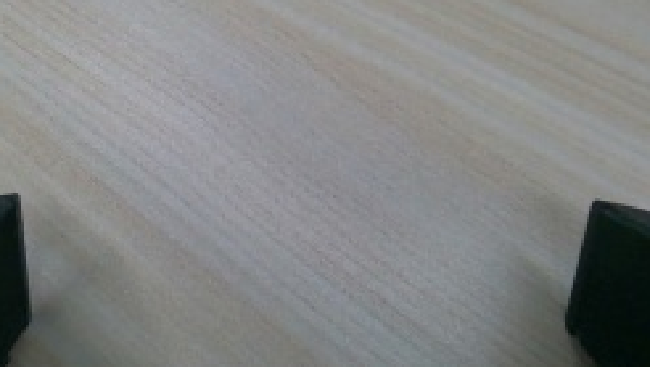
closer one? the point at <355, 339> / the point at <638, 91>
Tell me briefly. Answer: Looks like the point at <355, 339>.
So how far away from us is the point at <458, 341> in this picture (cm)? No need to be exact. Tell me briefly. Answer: About 10 cm.
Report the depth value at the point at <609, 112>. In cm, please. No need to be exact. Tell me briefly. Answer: 13 cm.
